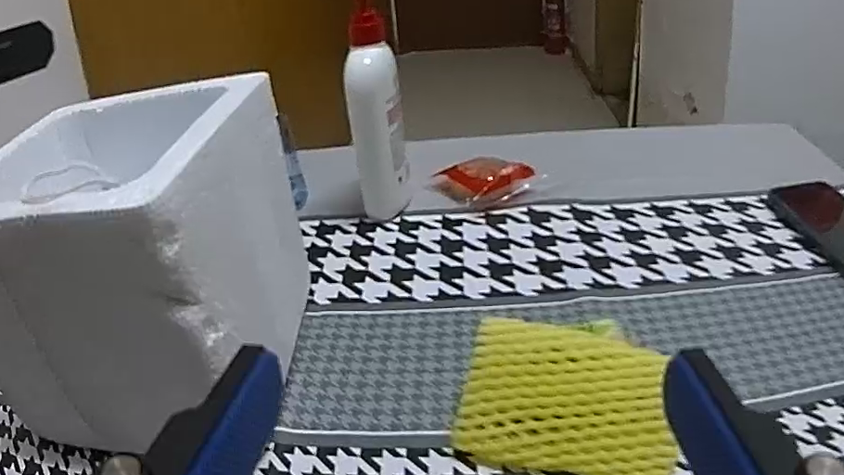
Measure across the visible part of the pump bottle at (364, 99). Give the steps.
Actual size ~ 4.5 cm
Endpoints: (345, 102), (400, 94)
Size in the image = sqrt((400 - 345)**2 + (102 - 94)**2) = 56 px
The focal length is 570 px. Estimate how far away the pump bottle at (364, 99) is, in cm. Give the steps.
Depth = focal length * actual size / size in the image = 570 * 4.5 / 56 = 45.8 cm
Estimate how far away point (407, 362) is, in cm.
33.6
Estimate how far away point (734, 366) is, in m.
0.306
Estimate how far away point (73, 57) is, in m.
1.382
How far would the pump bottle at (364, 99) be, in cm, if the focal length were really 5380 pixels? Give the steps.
Depth = focal length * actual size / size in the image = 5380 * 4.5 / 56 = 432.3 cm
